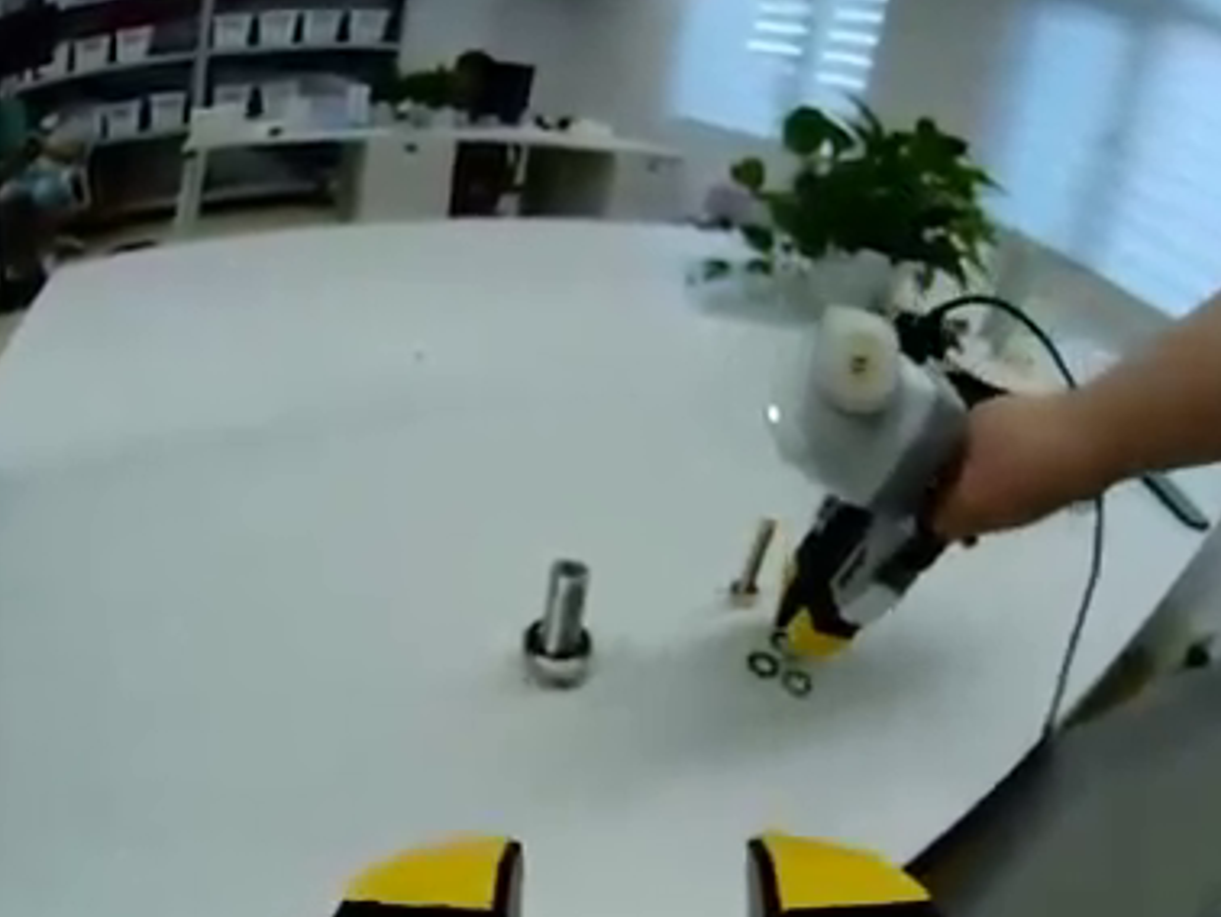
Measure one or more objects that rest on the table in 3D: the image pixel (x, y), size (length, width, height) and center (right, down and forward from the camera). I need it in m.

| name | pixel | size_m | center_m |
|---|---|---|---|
| large metal bolt | [557, 647] | [0.029, 0.025, 0.066] | [-0.025, 0.086, 0.332] |

